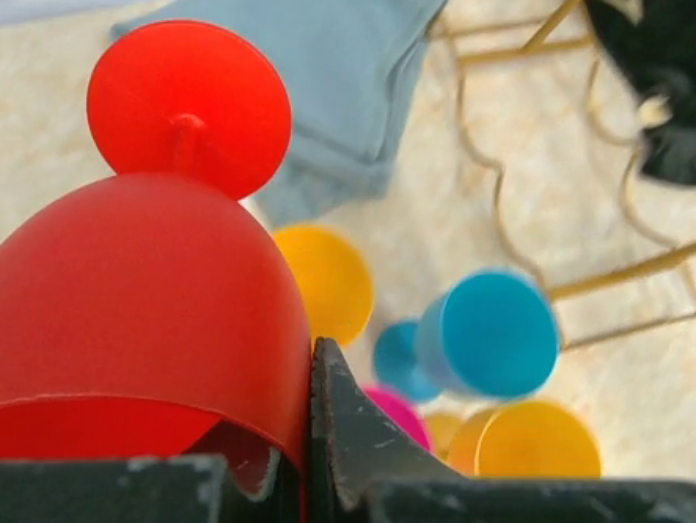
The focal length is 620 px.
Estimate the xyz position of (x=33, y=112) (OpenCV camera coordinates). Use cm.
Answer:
(-28.2, -13.4, 53.3)

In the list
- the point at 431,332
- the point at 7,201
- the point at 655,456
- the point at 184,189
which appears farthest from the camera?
the point at 655,456

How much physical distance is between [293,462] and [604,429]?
1.838 ft

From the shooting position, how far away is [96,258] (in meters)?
0.103

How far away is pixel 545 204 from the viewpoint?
620 millimetres

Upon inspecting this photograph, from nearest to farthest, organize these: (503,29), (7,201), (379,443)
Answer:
(379,443) → (7,201) → (503,29)

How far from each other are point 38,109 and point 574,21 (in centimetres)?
55.7

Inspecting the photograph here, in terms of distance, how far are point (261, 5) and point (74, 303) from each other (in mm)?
543

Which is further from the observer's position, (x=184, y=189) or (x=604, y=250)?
(x=604, y=250)

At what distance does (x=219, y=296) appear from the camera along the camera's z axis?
10.6cm

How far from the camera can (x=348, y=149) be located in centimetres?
53.8

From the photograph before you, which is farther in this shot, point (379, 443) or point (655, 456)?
point (655, 456)

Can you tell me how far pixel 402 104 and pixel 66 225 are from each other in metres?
0.529

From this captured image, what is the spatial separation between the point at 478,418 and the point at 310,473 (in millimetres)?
327

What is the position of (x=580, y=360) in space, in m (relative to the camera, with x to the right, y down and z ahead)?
(0.216, 0.093, 0.584)

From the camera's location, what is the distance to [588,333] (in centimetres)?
59.3

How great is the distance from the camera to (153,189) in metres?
0.126

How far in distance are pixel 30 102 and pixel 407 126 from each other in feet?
1.153

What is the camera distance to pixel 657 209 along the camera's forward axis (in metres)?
0.646

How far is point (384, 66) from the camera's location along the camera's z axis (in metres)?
0.592

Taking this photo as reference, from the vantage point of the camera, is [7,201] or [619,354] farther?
[619,354]

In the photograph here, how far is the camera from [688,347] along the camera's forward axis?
24.12 inches

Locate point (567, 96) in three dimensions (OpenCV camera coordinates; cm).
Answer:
(22.8, -17.2, 65.8)
